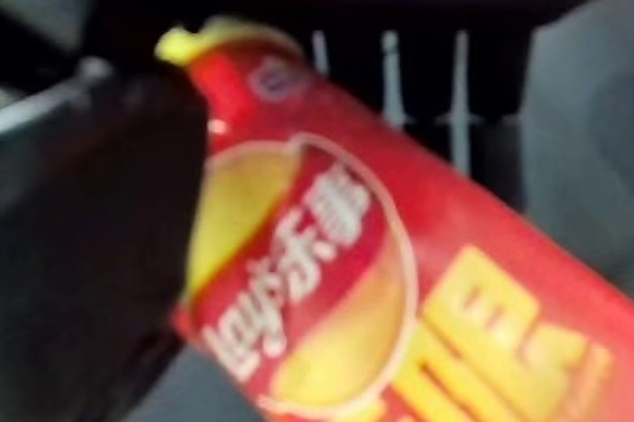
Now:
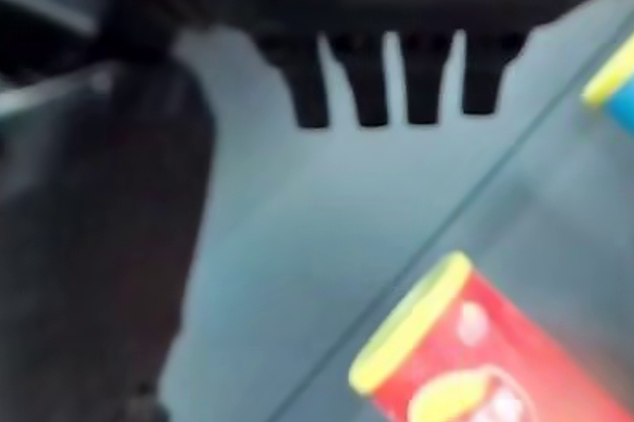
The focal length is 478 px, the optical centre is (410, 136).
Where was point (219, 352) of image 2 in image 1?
hidden
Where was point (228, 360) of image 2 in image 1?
hidden
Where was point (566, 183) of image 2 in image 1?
hidden
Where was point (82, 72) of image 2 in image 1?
on the gripper
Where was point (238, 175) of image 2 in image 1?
out of view
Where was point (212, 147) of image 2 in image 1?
on the gripper
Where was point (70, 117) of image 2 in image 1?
on the gripper
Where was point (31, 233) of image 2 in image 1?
on the gripper
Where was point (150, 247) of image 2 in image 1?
on the gripper
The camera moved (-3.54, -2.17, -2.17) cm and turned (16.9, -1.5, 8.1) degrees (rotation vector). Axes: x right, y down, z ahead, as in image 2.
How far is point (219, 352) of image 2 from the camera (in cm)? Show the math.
In image 1: hidden, so can't triangulate
Depth ≈ 31.6 cm
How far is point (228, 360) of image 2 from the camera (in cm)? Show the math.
In image 1: hidden, so can't triangulate
Depth ≈ 31.4 cm
